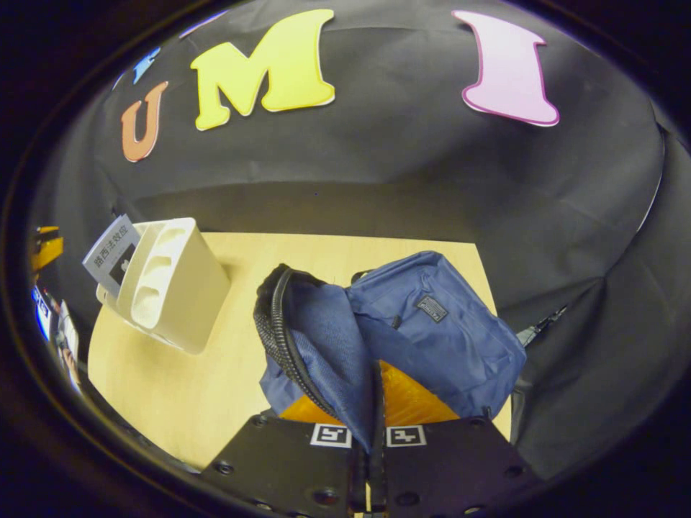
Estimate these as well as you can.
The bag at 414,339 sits twenty-nine centimetres from the camera.
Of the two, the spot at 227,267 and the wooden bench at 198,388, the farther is the spot at 227,267.
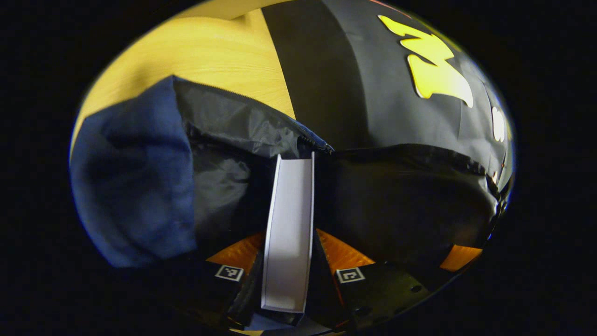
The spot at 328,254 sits nine centimetres from the camera.
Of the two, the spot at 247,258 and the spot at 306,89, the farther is the spot at 306,89.
